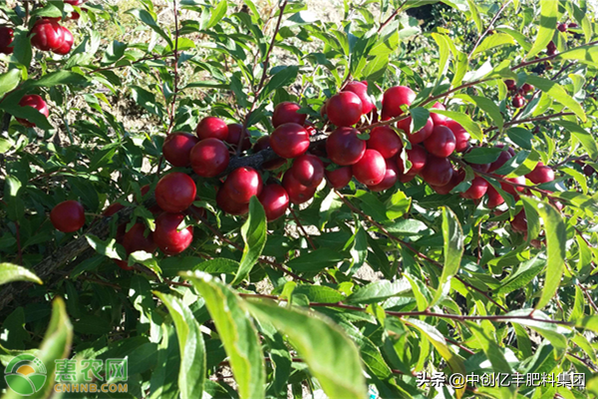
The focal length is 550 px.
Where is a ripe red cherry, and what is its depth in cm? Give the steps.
Position in the image: (171, 233)
Opposite edges: (162, 213), (179, 252)
Size in pixels = √((179 − 162)² + (252 − 213)²) = 43 px
True size ≈ 2.3 cm
Depth = focal length × true size ÷ size in pixels = 550 × 2.3 ÷ 43 = 29.4 cm
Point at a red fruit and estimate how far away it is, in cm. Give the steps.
Position in the image: (175, 192)
Opposite edges: (158, 205), (192, 180)
Size in pixels = √((192 − 158)² + (205 − 180)²) = 42 px
True size ≈ 2.2 cm
Depth = focal length × true size ÷ size in pixels = 550 × 2.2 ÷ 42 = 28.8 cm
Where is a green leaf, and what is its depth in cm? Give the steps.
Position in the image: (449, 250)
Opposite edges: (435, 304), (453, 212)
Size in pixels = √((453 − 435)² + (304 − 212)²) = 94 px
True size ≈ 4.2 cm
Depth = focal length × true size ÷ size in pixels = 550 × 4.2 ÷ 94 = 24.6 cm
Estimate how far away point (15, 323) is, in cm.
30.7
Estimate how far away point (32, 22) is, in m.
0.390
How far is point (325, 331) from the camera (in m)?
0.153
